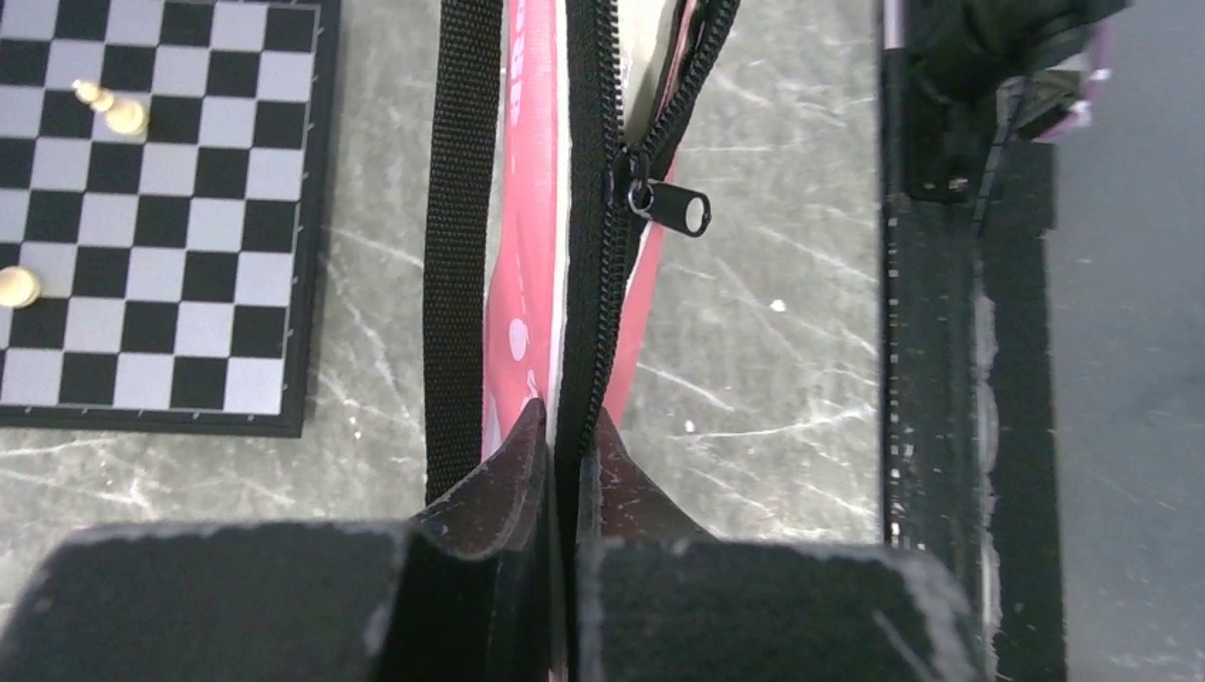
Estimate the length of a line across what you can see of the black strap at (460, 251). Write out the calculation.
Actual size ≈ 1.6 cm
Edges: (424, 250), (485, 253)
Size in the image = √((485 - 424)² + (253 - 250)²) = 61 px
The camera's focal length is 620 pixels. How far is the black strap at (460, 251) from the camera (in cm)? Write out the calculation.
Depth = focal length × actual size / size in the image = 620 × 1.6 / 61 = 16.3 cm
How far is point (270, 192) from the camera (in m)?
0.41
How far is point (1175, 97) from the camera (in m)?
0.46
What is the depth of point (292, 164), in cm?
41.6
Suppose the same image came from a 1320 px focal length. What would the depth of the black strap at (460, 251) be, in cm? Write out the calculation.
Depth = focal length × actual size / size in the image = 1320 × 1.6 / 61 = 34.6 cm
